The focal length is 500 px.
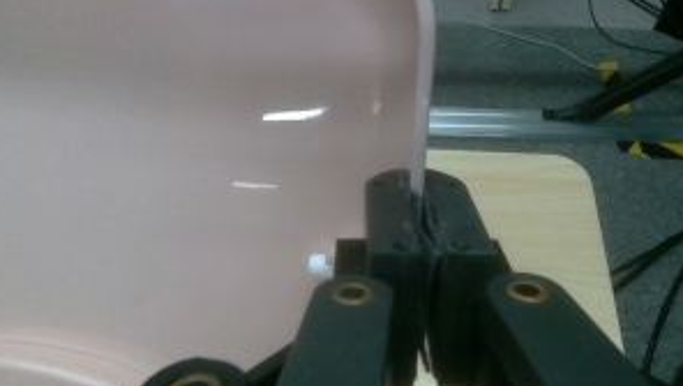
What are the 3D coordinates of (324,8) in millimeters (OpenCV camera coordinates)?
(-5, -57, 153)

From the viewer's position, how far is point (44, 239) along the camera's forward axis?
0.193m

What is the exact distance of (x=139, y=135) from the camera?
182 mm

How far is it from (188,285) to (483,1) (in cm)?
152.3

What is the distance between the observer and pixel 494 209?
34.2cm

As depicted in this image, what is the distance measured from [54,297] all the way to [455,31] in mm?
1397

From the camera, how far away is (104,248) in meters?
0.189

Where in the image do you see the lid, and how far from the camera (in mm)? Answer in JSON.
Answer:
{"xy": [141, 132], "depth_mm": 182}

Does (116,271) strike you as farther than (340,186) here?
Yes

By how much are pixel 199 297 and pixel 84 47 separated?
9.7 centimetres

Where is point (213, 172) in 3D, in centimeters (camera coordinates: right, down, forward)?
(-4.5, -0.7, 17.8)

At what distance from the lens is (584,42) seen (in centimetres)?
133.1

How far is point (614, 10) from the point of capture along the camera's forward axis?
139.6cm

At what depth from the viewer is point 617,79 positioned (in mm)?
1237

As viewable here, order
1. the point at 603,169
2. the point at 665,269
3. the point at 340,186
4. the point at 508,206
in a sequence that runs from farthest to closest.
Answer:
the point at 603,169 > the point at 665,269 > the point at 508,206 > the point at 340,186

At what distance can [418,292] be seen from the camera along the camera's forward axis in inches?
3.09

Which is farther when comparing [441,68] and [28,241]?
[441,68]

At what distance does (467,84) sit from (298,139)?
47.50 inches
